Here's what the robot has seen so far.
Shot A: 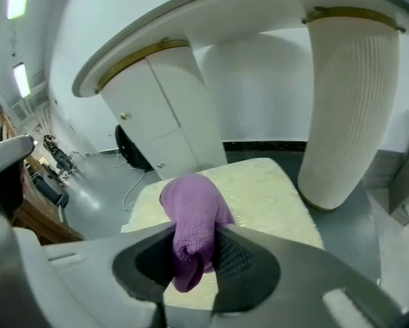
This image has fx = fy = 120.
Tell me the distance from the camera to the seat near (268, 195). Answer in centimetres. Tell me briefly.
About 17.6 cm.
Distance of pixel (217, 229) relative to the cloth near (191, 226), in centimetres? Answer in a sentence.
That's roughly 2.2 cm.
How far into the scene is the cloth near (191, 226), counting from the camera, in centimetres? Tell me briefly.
Close to 9.0 cm.
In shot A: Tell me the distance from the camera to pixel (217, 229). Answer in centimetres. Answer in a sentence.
It's 9.1 cm away.
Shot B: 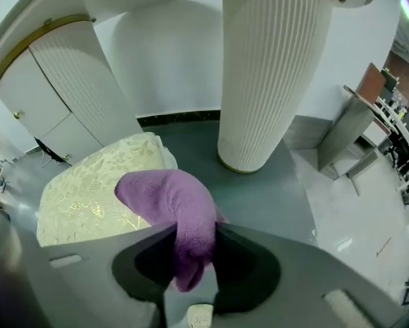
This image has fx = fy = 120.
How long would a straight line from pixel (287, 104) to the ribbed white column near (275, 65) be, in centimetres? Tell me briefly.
Around 11.8 cm, point to point.
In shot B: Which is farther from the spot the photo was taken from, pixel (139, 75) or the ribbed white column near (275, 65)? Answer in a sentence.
It's pixel (139, 75).
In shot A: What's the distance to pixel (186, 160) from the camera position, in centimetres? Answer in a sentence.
It's roughly 45.2 cm from the lens.
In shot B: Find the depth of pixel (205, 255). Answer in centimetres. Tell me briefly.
8.3 cm, roughly.
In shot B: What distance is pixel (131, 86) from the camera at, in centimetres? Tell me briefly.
Looks like 57.3 cm.
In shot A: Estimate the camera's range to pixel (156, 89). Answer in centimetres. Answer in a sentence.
I'd estimate 28.1 cm.
